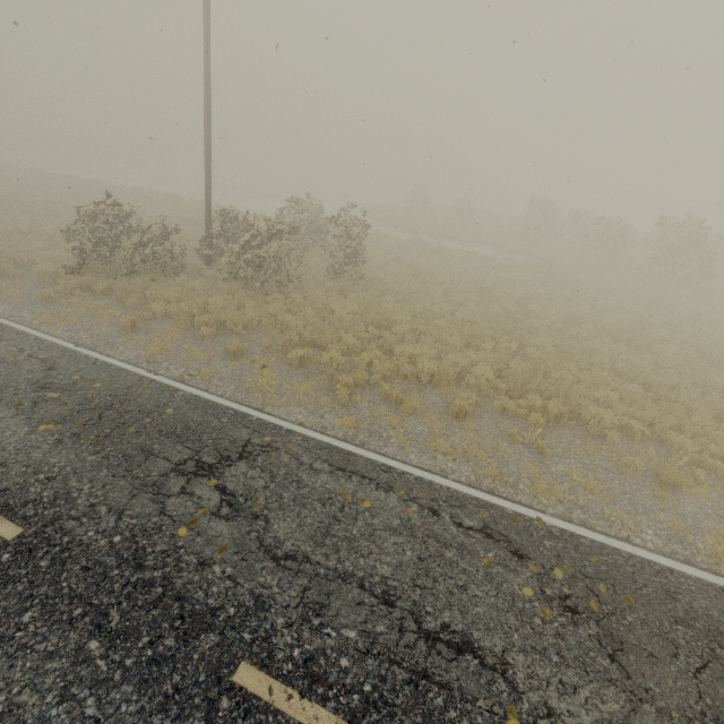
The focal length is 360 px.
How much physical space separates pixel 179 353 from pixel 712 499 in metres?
12.0

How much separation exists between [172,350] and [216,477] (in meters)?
5.09

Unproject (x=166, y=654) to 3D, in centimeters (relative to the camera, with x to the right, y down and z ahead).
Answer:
(-205, 307, 380)

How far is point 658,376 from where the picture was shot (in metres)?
9.96

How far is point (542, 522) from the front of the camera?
579 centimetres

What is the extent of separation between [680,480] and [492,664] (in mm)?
5228

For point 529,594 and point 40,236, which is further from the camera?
point 40,236

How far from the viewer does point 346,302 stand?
1356 centimetres

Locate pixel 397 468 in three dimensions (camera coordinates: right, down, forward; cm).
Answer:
(64, 192, 651)

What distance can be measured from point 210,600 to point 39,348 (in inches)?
317

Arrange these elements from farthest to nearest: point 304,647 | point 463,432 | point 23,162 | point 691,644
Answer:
point 23,162 → point 463,432 → point 691,644 → point 304,647

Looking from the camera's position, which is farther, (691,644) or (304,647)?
(691,644)

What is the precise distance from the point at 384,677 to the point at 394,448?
3718 mm

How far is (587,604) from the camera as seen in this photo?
4703 millimetres

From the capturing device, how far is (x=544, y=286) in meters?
18.3

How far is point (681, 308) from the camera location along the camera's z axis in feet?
53.4

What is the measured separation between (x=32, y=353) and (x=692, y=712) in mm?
12760

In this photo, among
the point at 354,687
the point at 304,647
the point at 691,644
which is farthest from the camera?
the point at 691,644

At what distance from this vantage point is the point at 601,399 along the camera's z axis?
9133 millimetres

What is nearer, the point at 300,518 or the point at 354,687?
the point at 354,687
